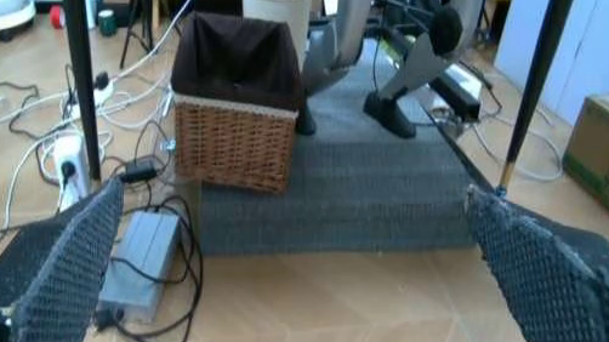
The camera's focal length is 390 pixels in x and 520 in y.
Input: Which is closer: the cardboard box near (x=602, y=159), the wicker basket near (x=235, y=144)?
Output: wicker basket
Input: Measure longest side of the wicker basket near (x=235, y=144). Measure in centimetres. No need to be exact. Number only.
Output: 29
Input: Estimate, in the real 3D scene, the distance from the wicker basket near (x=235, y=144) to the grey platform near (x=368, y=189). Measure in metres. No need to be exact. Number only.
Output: 0.38
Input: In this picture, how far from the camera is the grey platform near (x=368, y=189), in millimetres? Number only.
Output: 1078
